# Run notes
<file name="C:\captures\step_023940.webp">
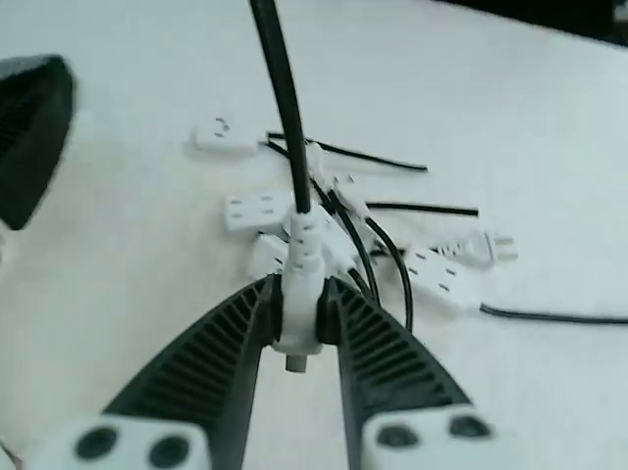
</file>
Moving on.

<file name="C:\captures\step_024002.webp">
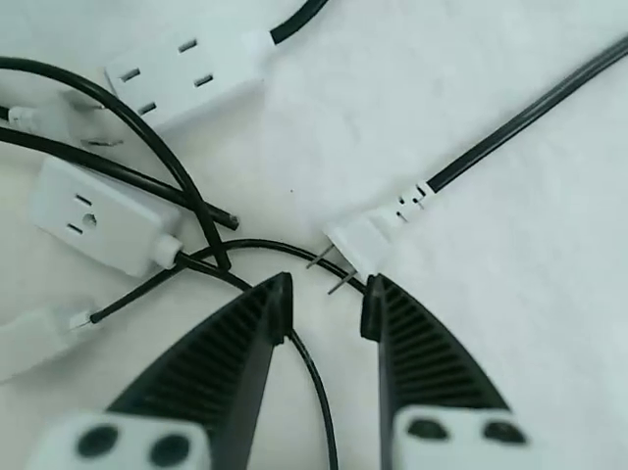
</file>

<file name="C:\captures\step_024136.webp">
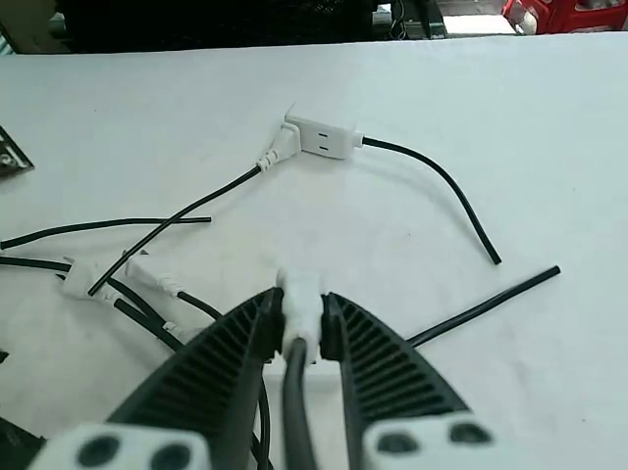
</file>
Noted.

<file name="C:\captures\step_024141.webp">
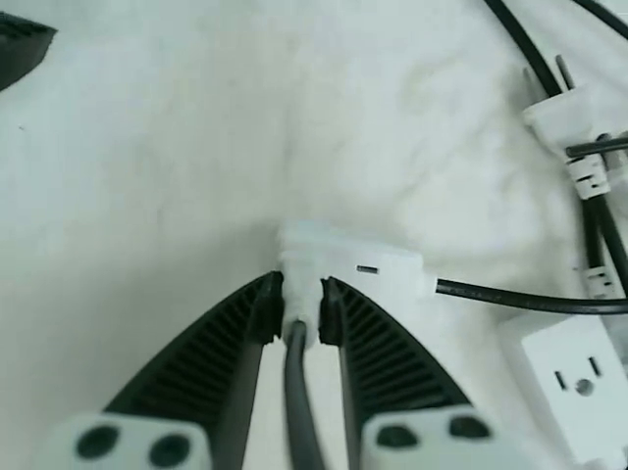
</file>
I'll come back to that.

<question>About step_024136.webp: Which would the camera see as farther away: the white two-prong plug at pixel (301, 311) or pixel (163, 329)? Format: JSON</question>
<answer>{"estimate": "pixel (163, 329)"}</answer>
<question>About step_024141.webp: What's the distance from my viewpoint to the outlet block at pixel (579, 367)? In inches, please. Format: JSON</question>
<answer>{"estimate_in": 5.7}</answer>
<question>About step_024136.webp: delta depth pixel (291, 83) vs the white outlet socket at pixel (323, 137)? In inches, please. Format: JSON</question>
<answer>{"estimate_in": 2.9}</answer>
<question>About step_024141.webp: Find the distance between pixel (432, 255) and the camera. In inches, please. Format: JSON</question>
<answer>{"estimate_in": 6.5}</answer>
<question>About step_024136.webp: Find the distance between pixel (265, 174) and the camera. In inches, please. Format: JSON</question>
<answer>{"estimate_in": 12.1}</answer>
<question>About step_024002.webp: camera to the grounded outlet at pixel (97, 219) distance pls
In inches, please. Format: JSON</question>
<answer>{"estimate_in": 6.5}</answer>
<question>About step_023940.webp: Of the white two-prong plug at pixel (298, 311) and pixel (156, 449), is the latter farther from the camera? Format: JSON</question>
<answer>{"estimate": false}</answer>
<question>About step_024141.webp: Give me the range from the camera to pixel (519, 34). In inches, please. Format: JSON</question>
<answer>{"estimate_in": 6.5}</answer>
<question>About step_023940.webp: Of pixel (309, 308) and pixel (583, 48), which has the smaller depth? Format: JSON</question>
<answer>{"estimate": "pixel (309, 308)"}</answer>
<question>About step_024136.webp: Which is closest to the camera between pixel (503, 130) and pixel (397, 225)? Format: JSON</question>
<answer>{"estimate": "pixel (397, 225)"}</answer>
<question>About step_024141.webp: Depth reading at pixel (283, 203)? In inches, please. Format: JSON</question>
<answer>{"estimate_in": 6.4}</answer>
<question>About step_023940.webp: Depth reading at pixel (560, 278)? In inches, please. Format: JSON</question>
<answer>{"estimate_in": 11.9}</answer>
